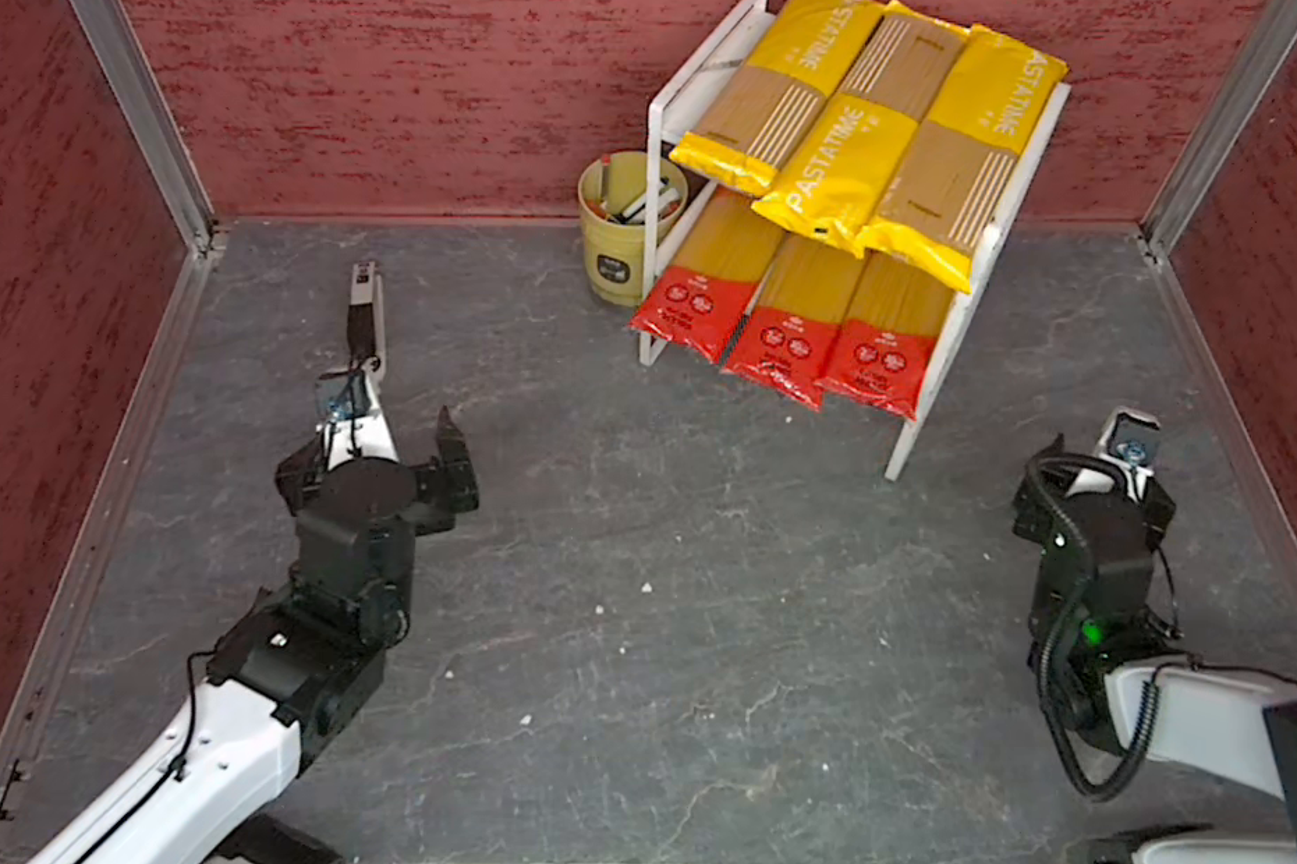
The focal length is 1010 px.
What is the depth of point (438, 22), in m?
1.042
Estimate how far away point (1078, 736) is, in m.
0.690
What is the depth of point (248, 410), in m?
1.063
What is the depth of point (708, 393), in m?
1.077
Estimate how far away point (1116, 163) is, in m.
1.202
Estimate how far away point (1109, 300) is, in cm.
118.2
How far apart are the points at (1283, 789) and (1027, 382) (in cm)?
63.8
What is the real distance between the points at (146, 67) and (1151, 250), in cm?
120.1
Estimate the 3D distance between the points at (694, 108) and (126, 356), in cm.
69.6
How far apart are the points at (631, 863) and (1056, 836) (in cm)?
34.1
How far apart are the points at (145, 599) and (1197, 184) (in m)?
1.222
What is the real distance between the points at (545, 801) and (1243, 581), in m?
0.677
